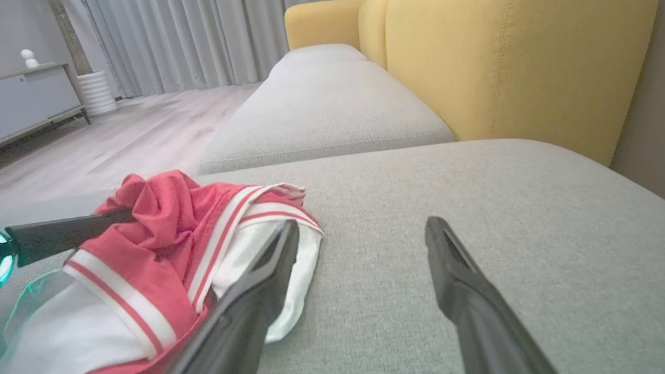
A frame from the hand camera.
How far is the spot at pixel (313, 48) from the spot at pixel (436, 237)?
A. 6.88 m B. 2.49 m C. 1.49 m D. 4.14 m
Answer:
B
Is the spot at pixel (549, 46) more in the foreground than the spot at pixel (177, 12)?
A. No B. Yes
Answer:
B
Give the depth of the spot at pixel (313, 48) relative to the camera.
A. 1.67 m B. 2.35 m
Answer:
B
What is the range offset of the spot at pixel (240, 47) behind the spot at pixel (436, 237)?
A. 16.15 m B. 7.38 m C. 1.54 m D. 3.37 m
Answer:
D
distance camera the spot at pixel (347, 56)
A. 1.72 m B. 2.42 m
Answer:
A
